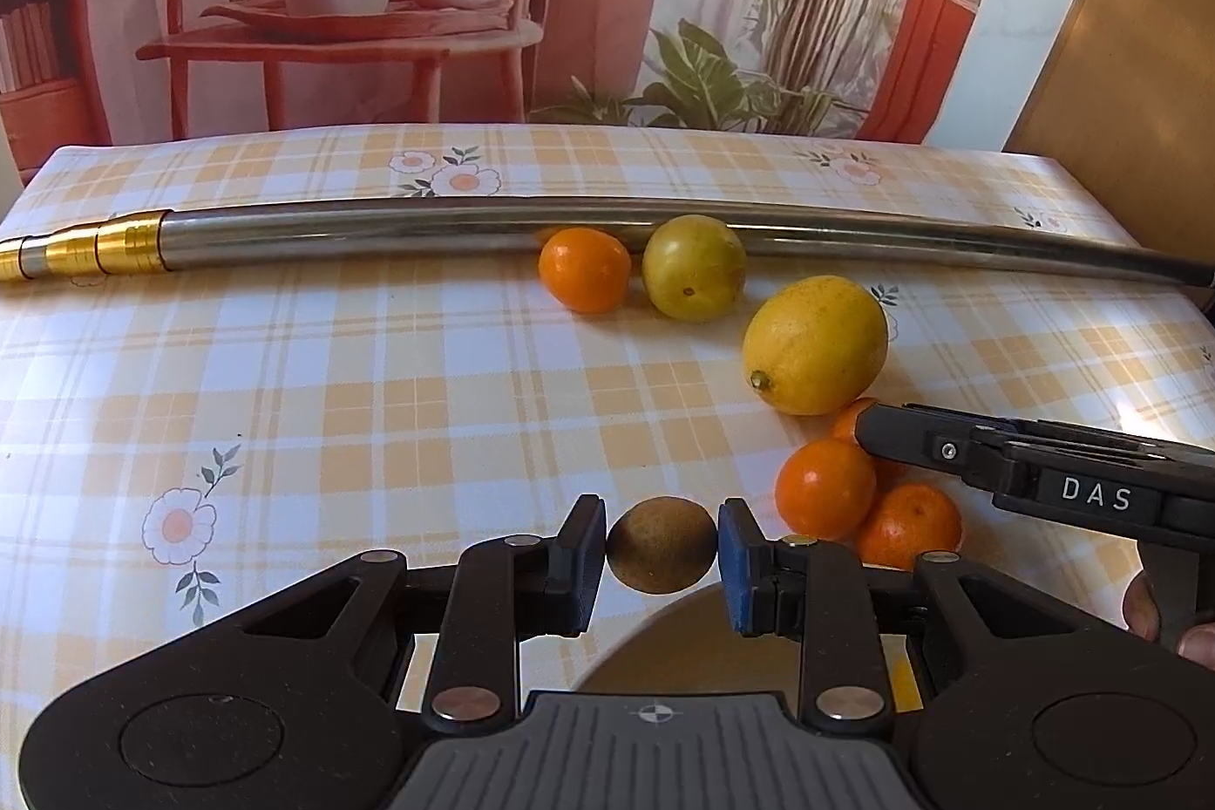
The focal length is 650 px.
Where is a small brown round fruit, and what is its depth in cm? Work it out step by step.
Position in the image: (661, 544)
Edges: (661, 496), (661, 595)
Size in pixels = 595 − 496 = 99 px
True size ≈ 2.2 cm
Distance = focal length × true size ÷ size in pixels = 650 × 2.2 ÷ 99 = 14.4 cm
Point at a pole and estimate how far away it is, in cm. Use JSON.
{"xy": [496, 221], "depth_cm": 28.3}
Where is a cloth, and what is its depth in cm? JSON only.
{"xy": [322, 396], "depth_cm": 22.9}
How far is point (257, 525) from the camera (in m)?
0.188
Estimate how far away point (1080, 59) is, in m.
0.524
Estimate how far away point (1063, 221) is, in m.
0.472
